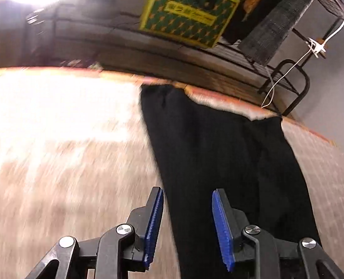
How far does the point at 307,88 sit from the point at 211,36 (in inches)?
28.63

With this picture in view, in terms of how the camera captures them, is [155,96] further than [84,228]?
Yes

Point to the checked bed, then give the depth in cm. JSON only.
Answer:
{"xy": [45, 151], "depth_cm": 17.6}

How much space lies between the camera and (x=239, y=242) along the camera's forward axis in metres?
0.072

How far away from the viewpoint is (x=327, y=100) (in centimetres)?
113.8

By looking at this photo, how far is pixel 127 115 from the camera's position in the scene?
0.244m

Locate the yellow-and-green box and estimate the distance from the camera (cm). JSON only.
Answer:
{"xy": [188, 8], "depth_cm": 63.4}

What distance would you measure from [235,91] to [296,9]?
0.735 meters

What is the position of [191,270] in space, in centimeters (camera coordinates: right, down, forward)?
(1.5, 12.1, 14.6)

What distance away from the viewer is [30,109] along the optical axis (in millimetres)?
198

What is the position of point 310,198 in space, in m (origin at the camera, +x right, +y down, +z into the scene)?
(0.261, 0.111, 0.281)

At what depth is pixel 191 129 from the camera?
9.62 inches

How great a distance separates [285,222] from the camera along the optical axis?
212 mm

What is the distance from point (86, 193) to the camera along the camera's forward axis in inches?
6.60

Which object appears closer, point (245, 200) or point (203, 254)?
point (203, 254)

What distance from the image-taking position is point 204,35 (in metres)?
0.752

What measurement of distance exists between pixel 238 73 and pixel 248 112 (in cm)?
109.6

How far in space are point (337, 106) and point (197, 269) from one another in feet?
5.130

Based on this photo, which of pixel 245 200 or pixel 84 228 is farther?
pixel 245 200
